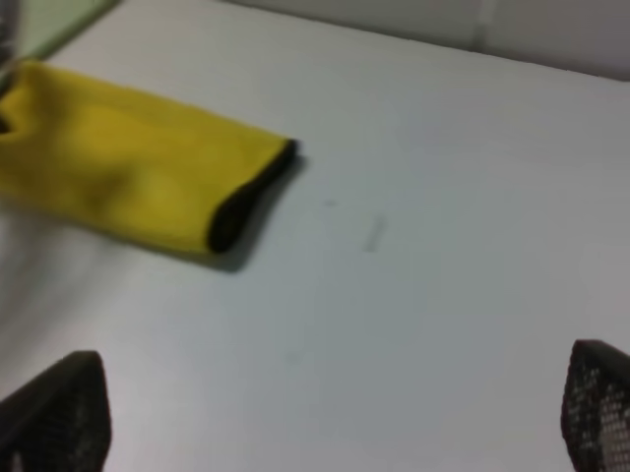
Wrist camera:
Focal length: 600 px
Of the spot at (x=587, y=326) and the spot at (x=341, y=216), the lower depth value goes to the spot at (x=587, y=326).
Relative to the camera, the spot at (x=488, y=358) sits at a depth of 16.2 inches.
Between the spot at (x=420, y=284) and the spot at (x=601, y=81), the object deeper in the scene is the spot at (x=601, y=81).
Seen from the camera, of the spot at (x=144, y=277) and the spot at (x=441, y=446) the further one is the spot at (x=144, y=277).
The distance separating the spot at (x=488, y=358) and the spot at (x=420, y=284) is roughly 2.9 inches.
